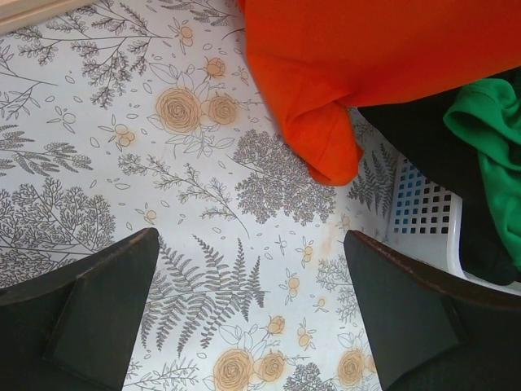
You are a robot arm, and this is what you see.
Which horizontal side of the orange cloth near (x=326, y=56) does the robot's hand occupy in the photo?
Left.
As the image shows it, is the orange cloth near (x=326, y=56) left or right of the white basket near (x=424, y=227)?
Left.
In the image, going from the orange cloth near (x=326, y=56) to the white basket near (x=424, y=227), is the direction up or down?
Down.
